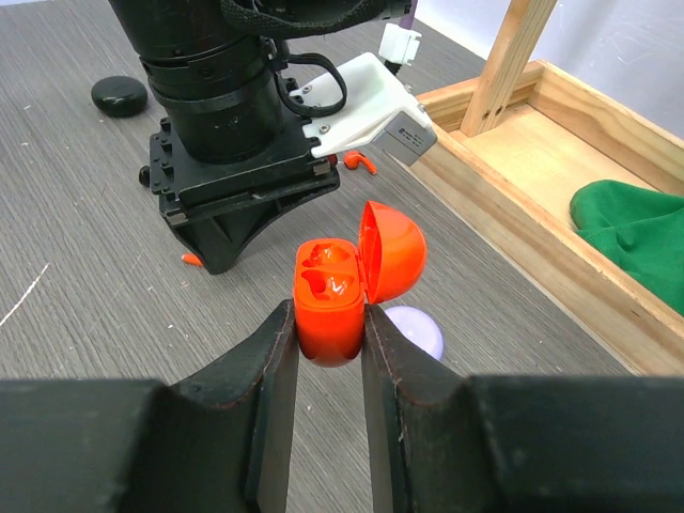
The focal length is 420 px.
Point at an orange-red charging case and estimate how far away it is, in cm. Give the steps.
Pixel: (338, 273)
Opposite edges: (298, 337), (400, 213)
Span in pixels = sqrt((400 - 298)**2 + (337 - 213)**2) = 161 px
Real span ~ 4.6 cm
Distance from the camera = focal length * real span / span in pixels = 420 * 4.6 / 161 = 12.0 cm
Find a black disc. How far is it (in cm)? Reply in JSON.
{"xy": [120, 96], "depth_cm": 38.5}
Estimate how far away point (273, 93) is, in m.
0.205
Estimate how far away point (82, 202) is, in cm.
32.6
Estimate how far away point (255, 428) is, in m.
0.072
